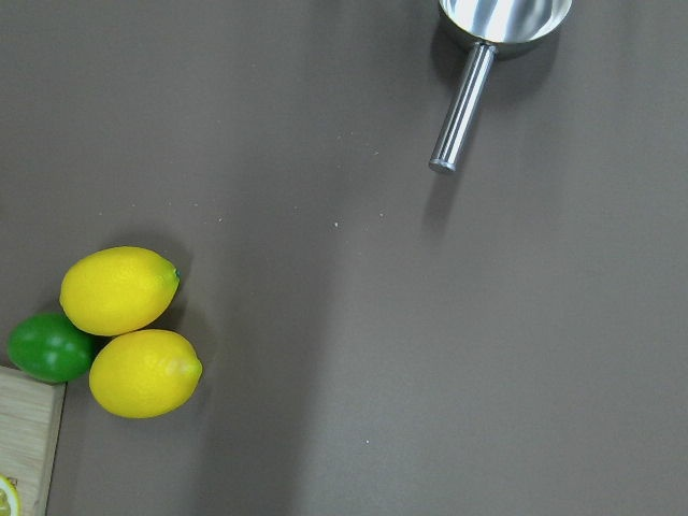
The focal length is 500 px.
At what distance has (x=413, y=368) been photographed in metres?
0.395

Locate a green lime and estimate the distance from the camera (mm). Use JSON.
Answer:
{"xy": [48, 346], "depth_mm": 381}

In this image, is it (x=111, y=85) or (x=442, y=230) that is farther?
(x=111, y=85)

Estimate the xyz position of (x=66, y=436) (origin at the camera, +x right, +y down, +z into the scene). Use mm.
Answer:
(-241, 156, 427)

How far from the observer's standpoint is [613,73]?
0.380m

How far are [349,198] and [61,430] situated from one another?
0.318m

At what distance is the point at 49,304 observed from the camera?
43.1cm

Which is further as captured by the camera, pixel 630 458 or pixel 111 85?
pixel 111 85

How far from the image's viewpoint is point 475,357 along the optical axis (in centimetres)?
38.9

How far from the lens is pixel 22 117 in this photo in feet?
1.432

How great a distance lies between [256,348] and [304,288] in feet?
0.210

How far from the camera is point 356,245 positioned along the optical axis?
401 mm

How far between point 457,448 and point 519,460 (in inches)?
1.88

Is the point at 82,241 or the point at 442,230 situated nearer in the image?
the point at 442,230

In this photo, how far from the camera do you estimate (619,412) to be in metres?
0.376

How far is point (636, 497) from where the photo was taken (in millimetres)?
373

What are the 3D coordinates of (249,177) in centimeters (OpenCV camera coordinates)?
(-7.9, -6.5, 41.2)

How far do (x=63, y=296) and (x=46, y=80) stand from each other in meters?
0.201
